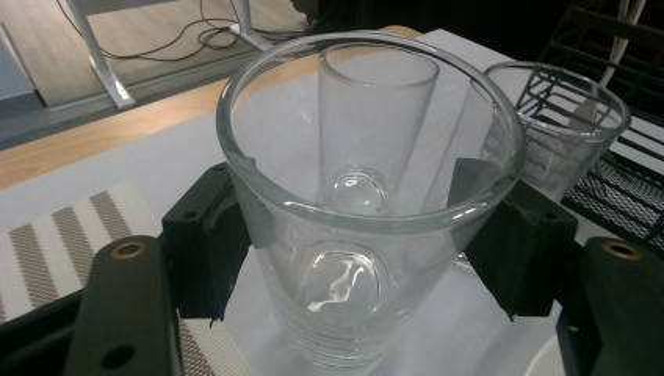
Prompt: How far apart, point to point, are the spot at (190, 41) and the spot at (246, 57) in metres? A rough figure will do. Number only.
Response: 0.4

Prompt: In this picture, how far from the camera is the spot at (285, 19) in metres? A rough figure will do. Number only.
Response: 2.1

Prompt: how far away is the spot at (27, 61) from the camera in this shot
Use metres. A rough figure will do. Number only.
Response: 1.6

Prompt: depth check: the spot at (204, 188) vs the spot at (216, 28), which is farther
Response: spot at (216, 28)

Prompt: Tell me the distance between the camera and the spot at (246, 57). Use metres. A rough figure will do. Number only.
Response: 1.8

